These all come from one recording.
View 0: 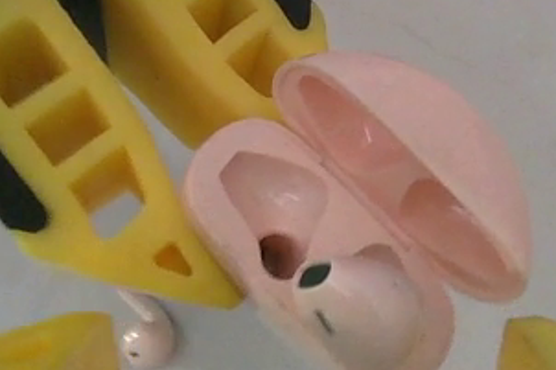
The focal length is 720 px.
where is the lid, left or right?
Right.
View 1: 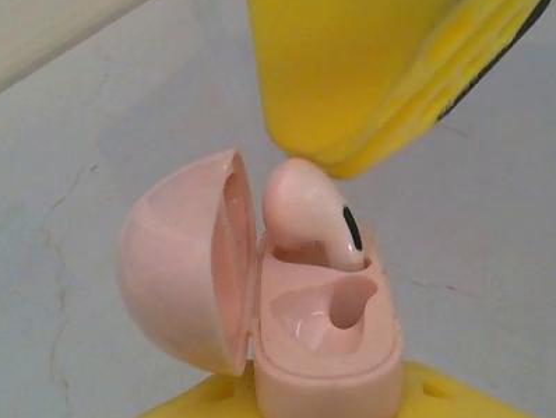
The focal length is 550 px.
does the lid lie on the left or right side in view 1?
Left.
